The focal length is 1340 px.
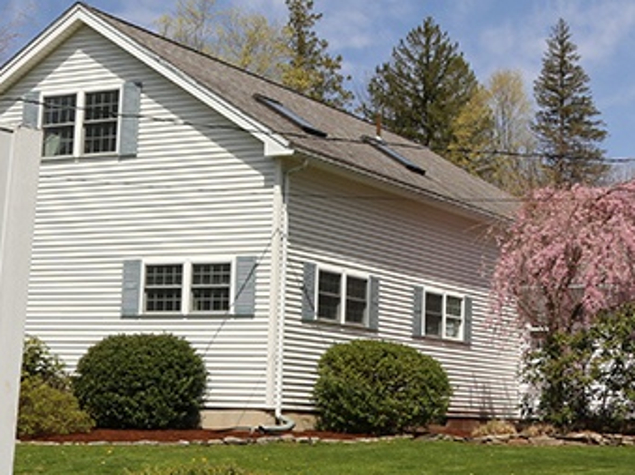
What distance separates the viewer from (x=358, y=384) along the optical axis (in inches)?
842

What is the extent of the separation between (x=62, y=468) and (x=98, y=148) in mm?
9264

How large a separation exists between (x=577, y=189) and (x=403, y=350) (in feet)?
13.8

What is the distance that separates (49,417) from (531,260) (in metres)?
8.75

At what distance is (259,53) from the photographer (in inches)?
1896

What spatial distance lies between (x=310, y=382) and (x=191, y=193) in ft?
12.1

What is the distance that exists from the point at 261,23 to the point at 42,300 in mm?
26690

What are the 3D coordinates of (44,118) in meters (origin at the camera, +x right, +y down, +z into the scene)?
(-4.87, -2.12, 23.79)

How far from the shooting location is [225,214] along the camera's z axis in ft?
72.1

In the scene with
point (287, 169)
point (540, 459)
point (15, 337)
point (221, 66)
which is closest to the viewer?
point (15, 337)

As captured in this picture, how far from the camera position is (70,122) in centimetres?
2374

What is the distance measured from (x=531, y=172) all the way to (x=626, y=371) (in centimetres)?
3343

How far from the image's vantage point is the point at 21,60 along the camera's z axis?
2348 centimetres

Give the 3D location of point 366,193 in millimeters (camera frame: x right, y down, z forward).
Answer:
(869, -789, 23894)

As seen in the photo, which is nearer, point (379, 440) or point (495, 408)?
point (379, 440)

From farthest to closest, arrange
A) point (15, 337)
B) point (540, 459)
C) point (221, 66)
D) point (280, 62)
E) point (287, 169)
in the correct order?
point (280, 62) → point (221, 66) → point (287, 169) → point (540, 459) → point (15, 337)

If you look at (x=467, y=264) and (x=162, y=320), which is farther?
(x=467, y=264)

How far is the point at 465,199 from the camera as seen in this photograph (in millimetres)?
27225

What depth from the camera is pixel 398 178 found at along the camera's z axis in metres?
24.6

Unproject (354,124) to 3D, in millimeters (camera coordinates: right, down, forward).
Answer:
(818, -2478, 29173)

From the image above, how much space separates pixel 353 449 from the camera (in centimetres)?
1755

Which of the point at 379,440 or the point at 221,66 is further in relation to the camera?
the point at 221,66

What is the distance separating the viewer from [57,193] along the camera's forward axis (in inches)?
923
